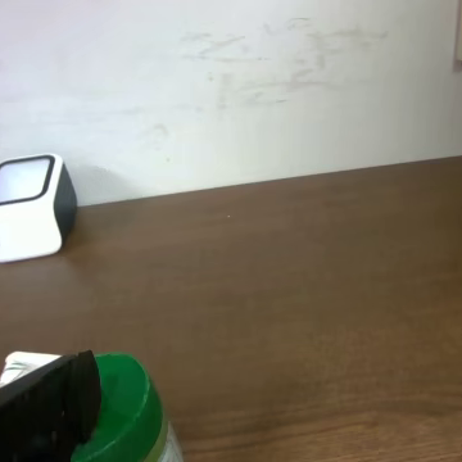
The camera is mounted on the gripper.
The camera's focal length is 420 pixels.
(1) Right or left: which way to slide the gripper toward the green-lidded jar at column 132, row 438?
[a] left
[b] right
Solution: a
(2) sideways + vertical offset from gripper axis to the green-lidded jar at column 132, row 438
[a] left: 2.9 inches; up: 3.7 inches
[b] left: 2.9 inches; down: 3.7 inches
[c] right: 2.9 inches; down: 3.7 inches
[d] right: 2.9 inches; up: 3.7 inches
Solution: b
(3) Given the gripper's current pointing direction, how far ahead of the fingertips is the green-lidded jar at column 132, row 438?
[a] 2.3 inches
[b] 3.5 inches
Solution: a
